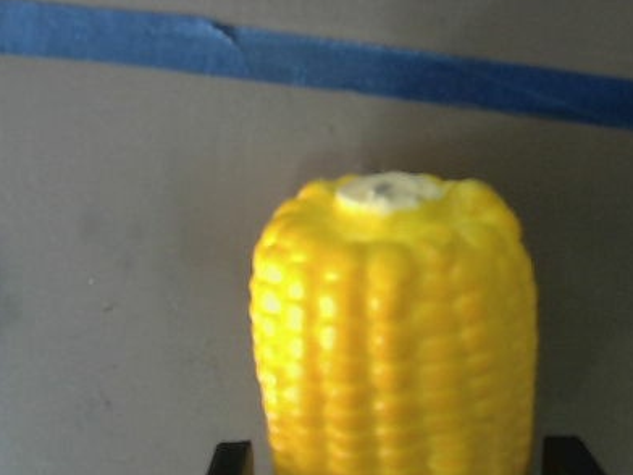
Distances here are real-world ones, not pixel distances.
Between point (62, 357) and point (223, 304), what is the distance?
0.04 meters

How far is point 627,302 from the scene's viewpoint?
0.16 metres

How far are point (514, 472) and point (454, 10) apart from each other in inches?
3.35

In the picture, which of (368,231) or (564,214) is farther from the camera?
(564,214)

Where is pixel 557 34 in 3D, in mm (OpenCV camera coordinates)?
(46, -39, 141)

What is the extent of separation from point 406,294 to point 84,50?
0.258 ft

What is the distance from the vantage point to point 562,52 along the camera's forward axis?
0.467 feet

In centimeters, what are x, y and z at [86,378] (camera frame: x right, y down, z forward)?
(-5.2, 3.2, 17.1)

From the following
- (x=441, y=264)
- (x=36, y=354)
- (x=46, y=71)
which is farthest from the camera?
(x=36, y=354)

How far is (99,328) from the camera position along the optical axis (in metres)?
0.17

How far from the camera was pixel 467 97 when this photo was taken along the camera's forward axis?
0.478ft

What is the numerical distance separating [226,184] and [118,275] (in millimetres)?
31

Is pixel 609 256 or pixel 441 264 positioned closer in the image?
pixel 441 264

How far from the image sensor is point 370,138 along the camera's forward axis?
5.87 inches

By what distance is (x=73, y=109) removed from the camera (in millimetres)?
147

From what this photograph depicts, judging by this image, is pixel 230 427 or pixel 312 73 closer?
pixel 312 73

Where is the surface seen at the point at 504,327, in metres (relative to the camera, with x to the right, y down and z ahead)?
(0.029, 0.014, 0.117)

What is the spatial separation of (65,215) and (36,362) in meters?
0.04

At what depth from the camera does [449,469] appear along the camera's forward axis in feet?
0.40

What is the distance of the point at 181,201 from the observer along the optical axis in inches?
6.07

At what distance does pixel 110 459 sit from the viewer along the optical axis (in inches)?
7.09

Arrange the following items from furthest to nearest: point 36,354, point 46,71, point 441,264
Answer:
point 36,354 → point 46,71 → point 441,264

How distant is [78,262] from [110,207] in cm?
1.5
